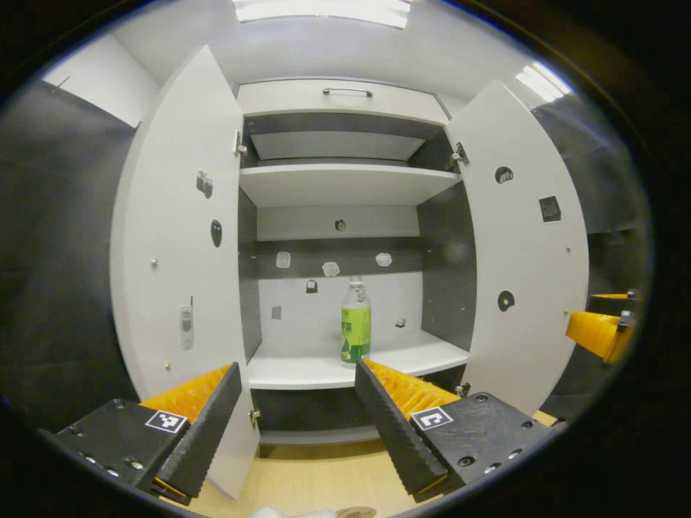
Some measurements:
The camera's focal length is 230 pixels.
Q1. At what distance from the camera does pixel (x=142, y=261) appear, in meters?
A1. About 0.120 m

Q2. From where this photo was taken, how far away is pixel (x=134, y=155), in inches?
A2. About 3.9 in

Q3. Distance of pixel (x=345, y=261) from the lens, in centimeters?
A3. About 64.1 cm

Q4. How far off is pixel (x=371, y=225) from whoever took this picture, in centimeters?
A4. About 66.3 cm

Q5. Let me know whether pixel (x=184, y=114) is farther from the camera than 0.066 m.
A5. Yep

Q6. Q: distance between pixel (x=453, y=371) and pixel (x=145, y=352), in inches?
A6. About 23.1 in

